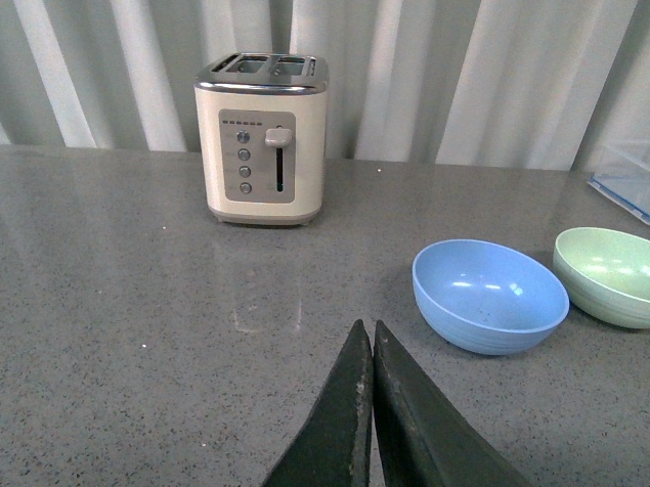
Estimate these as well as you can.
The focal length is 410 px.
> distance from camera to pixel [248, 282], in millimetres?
431
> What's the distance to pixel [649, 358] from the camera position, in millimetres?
358
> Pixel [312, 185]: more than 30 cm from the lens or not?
yes
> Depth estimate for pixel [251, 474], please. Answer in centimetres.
25.6
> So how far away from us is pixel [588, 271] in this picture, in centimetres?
44.8
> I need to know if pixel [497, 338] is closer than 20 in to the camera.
yes
